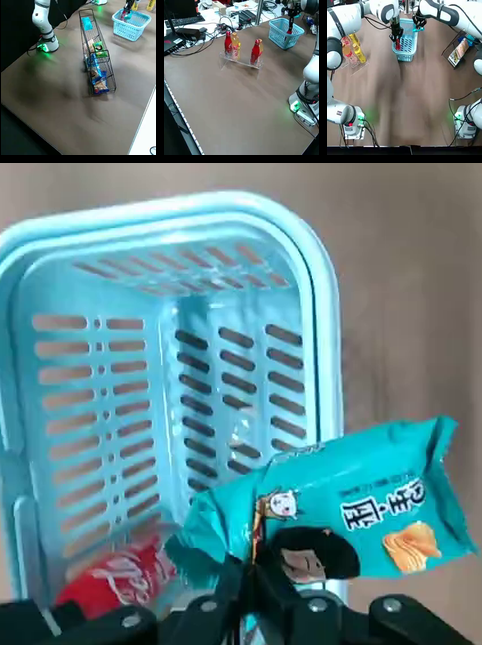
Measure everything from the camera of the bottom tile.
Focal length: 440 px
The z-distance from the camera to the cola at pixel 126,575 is 0.363 m.
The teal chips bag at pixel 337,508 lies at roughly 0.133 m from the camera.
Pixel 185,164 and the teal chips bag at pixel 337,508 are 0.397 m apart.
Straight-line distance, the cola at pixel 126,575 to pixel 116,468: 0.093 m.
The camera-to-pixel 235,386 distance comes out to 0.436 m.
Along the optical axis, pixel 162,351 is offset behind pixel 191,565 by 0.300 m.
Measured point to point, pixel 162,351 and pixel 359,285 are 0.202 m apart.
